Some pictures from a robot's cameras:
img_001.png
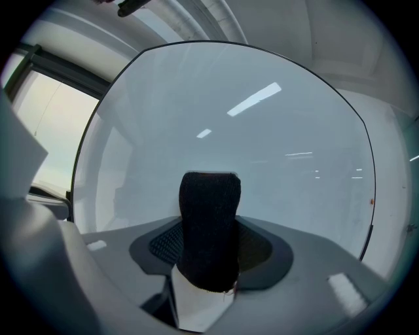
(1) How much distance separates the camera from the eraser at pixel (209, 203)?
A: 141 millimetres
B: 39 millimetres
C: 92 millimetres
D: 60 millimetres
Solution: C
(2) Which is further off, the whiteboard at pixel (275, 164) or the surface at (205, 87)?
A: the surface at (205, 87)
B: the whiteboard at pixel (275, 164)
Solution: A
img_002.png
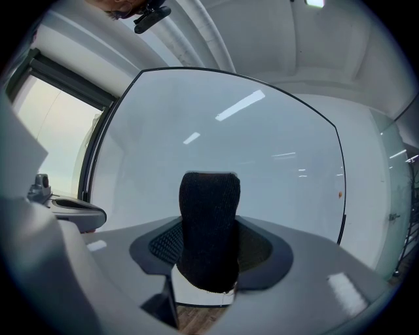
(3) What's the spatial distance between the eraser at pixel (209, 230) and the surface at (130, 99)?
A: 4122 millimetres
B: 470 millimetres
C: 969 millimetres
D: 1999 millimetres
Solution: B
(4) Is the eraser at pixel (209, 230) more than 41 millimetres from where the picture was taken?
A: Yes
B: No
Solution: A
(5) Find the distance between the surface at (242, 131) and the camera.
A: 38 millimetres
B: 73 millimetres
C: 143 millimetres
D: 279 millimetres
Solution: D
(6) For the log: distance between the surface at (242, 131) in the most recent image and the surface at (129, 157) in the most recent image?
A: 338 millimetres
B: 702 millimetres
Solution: A
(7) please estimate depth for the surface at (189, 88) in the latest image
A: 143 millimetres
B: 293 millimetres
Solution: B
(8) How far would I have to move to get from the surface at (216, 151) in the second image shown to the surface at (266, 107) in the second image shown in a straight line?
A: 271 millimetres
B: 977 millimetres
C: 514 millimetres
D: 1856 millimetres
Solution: A
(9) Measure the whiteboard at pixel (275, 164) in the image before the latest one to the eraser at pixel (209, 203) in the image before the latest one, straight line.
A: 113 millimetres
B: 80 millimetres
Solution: A
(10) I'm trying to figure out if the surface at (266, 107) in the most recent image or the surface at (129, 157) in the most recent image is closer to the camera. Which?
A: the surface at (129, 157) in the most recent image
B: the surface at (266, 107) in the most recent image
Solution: A
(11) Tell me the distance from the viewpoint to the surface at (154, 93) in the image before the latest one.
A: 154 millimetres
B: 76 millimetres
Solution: A
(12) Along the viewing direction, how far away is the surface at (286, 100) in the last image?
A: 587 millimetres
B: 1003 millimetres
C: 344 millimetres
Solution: C
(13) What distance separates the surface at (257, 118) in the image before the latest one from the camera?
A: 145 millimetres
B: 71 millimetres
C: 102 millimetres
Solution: A
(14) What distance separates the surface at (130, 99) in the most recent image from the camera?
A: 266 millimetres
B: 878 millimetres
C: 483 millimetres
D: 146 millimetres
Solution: A
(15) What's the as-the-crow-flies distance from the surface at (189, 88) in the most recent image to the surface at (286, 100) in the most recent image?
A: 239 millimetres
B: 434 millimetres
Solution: B
